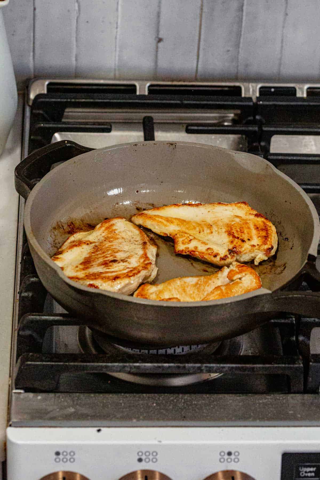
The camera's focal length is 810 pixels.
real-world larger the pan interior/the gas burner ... the pan interior
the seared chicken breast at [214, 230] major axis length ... 13.6 cm
